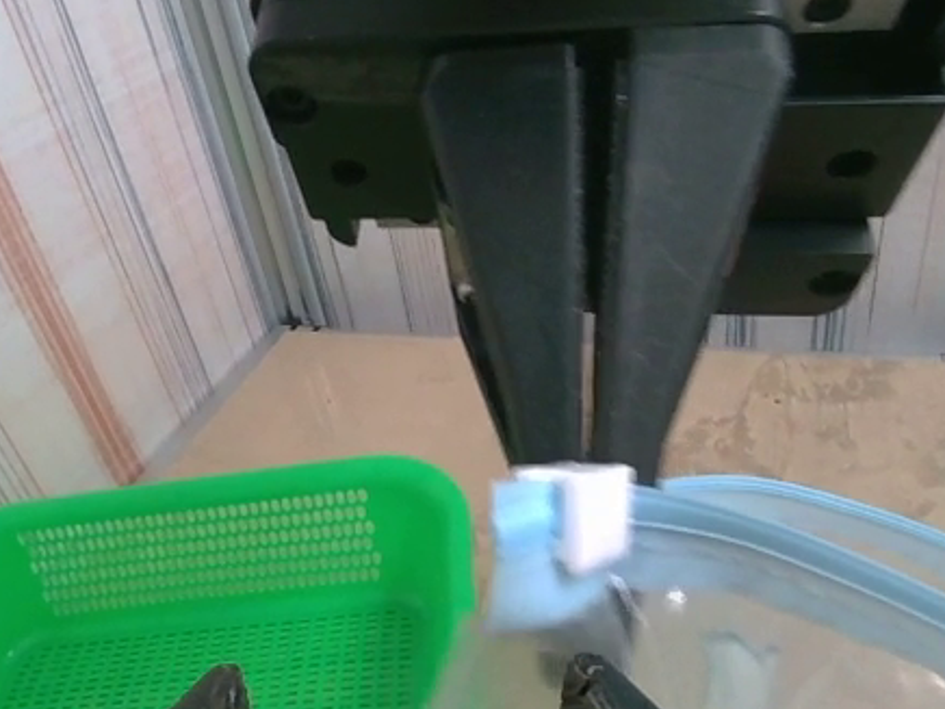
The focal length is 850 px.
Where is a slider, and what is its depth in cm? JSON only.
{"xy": [586, 514], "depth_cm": 9.0}
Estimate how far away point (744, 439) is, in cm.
63.5
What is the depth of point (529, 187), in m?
0.10
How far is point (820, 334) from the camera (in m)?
0.76
